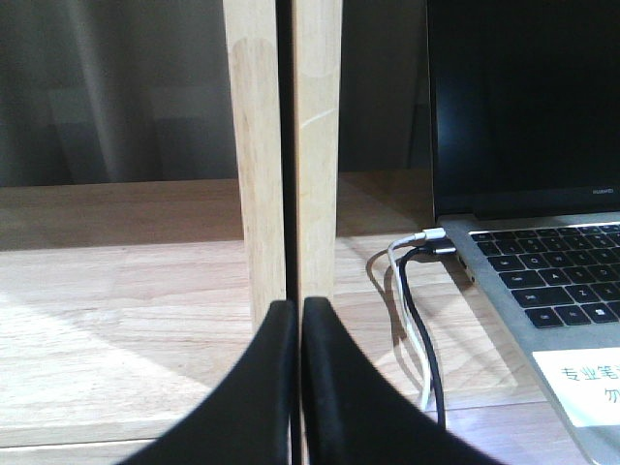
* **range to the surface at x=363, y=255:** 40.3 cm
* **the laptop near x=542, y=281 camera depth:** 34.7 cm
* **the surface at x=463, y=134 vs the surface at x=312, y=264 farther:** the surface at x=463, y=134
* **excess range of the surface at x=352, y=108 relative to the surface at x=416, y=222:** 14.8 cm
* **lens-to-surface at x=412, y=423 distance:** 6.8 cm
